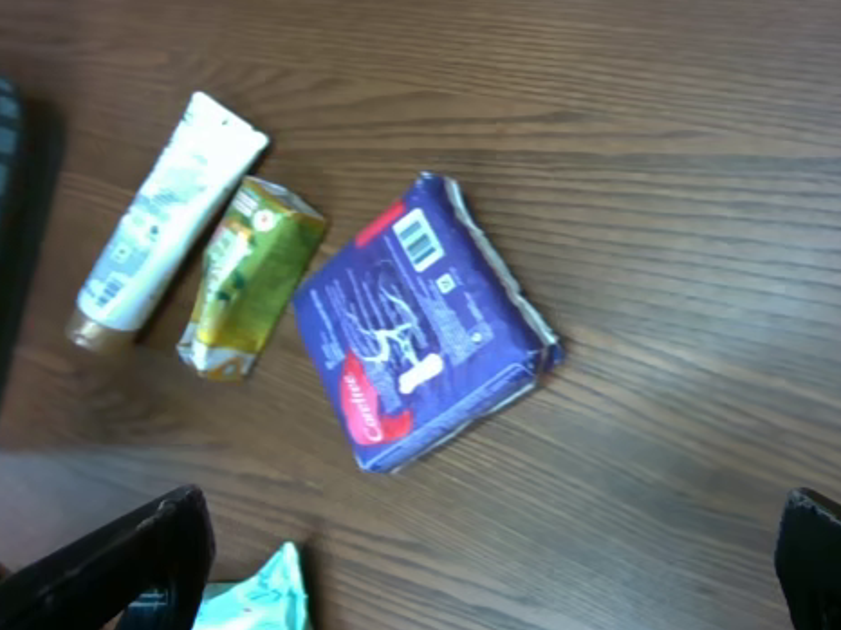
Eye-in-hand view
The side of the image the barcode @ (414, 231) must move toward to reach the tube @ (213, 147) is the left.
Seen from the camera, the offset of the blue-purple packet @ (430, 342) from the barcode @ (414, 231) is 10 mm to the right, 60 mm down and 13 mm back.
